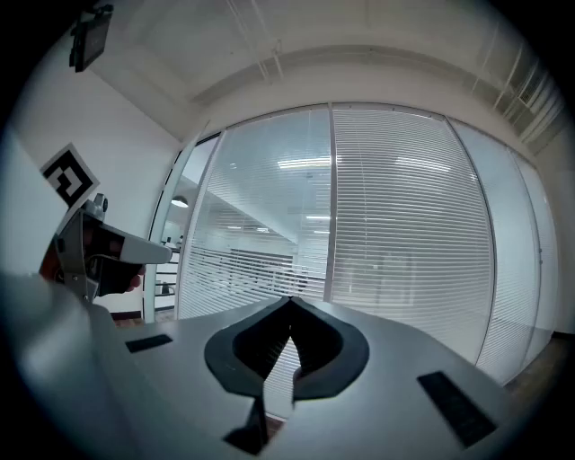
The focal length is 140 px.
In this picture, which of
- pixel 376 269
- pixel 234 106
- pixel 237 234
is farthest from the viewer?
pixel 234 106

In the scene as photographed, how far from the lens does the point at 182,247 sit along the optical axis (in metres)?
0.878

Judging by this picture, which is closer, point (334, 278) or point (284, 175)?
point (334, 278)

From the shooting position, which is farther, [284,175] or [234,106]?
[234,106]

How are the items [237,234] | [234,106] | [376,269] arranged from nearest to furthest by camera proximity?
1. [376,269]
2. [237,234]
3. [234,106]

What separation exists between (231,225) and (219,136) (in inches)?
41.11

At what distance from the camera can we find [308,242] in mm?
632

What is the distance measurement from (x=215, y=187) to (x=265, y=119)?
0.748 meters

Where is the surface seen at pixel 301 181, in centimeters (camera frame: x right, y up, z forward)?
(7.4, 25.7, 72.7)

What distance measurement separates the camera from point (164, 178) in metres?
1.470

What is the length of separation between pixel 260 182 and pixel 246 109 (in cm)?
99.4

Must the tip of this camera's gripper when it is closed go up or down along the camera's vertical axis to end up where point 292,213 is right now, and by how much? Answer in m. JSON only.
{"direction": "up", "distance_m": 0.130}

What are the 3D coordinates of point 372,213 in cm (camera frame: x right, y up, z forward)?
(38.9, 6.9, 56.6)

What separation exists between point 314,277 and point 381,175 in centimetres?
60.8

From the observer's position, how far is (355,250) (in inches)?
21.73

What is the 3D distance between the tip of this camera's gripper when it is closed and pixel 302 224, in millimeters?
568

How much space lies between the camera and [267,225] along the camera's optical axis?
72.2 centimetres

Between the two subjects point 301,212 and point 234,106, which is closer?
point 301,212

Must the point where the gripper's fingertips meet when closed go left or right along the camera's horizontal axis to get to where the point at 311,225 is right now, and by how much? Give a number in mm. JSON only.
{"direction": "right", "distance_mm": 119}

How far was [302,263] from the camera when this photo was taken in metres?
0.614

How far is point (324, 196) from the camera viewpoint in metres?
0.664

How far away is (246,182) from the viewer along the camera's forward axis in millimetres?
847

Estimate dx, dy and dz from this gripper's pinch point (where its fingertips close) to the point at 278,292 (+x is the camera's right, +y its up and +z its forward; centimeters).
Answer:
(-4.1, -25.4, 50.5)

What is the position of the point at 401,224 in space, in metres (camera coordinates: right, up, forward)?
(0.510, 0.019, 0.510)

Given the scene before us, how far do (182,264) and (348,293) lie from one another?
3.619 feet

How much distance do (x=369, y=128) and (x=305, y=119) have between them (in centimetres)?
46.5

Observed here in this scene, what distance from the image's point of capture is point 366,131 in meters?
0.686
